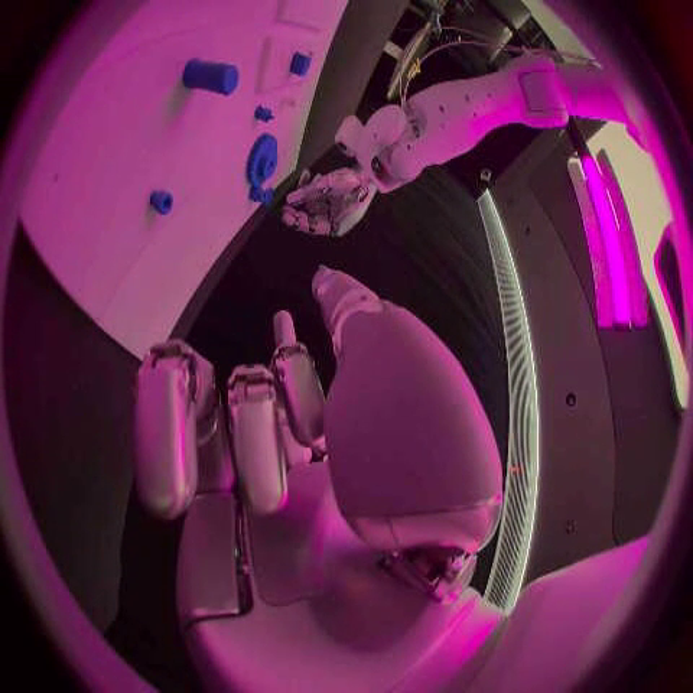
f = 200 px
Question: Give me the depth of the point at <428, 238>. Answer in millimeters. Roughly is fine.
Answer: 1145 mm

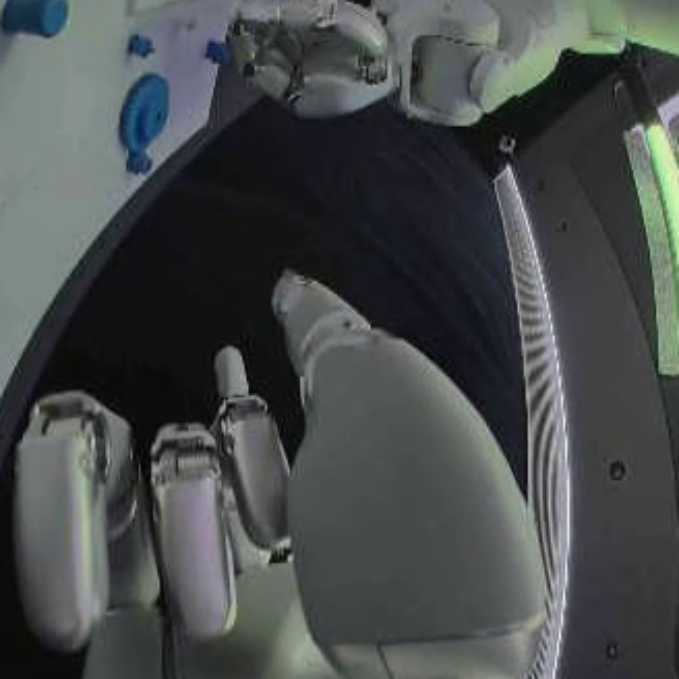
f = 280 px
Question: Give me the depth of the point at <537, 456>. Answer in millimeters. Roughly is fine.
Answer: 1211 mm

